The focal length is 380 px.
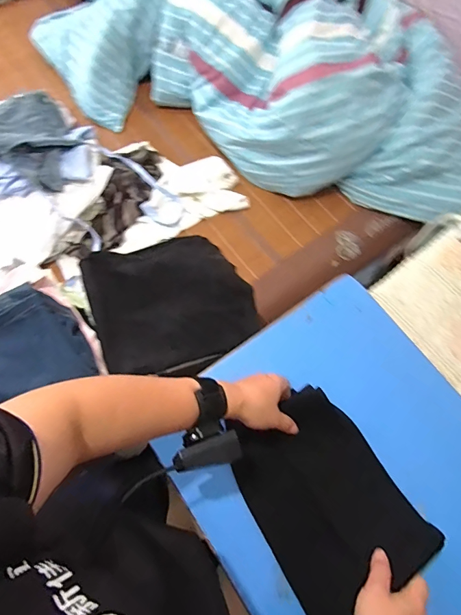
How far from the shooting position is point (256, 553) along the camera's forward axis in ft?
1.638

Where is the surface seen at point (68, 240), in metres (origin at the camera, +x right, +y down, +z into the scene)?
(-0.432, -0.180, 0.984)

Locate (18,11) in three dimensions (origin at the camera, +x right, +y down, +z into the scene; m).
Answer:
(-0.789, -1.103, 1.324)

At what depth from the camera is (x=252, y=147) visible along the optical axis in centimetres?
98.5

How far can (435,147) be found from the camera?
0.969m

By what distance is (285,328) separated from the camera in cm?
59.2

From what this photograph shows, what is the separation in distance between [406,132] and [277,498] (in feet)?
2.981

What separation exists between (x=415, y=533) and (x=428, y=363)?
9.27 inches

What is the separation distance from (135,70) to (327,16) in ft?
1.884

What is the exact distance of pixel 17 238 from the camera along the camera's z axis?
0.935 m

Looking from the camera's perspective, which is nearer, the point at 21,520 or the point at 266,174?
the point at 21,520

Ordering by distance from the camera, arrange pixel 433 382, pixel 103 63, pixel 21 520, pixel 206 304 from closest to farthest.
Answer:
pixel 21 520
pixel 433 382
pixel 206 304
pixel 103 63

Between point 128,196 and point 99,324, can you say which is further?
point 128,196

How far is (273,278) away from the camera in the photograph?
99.3 centimetres

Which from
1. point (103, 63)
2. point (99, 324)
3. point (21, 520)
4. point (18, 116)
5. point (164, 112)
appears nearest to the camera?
point (21, 520)

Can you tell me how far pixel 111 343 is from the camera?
0.671 metres

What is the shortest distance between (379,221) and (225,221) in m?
0.430

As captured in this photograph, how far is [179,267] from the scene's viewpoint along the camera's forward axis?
0.764 m

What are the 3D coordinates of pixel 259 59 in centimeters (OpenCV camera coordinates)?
(8.0, -68.5, 101.4)

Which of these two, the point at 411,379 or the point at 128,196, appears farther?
the point at 128,196

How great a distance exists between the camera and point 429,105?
964 mm

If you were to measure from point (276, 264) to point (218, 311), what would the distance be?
0.303 meters

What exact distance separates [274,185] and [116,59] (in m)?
0.609
